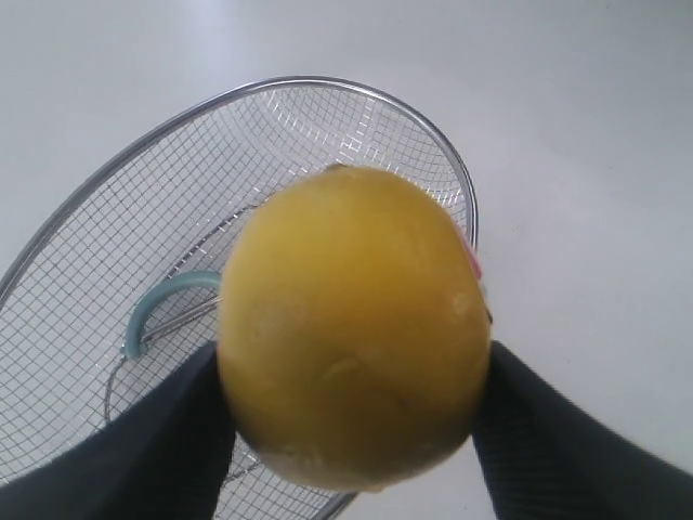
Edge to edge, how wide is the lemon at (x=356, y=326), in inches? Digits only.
2.0
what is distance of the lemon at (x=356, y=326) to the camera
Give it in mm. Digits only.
90
